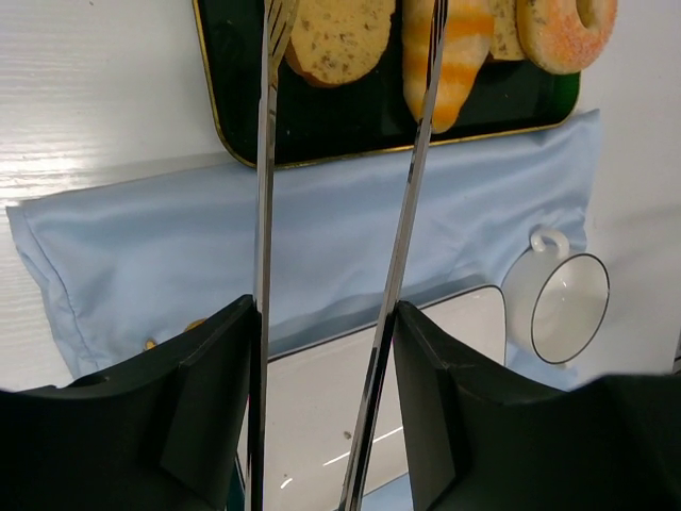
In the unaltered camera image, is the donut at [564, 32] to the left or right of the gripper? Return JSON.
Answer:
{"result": "right"}
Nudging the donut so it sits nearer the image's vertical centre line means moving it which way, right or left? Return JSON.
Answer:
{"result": "left"}
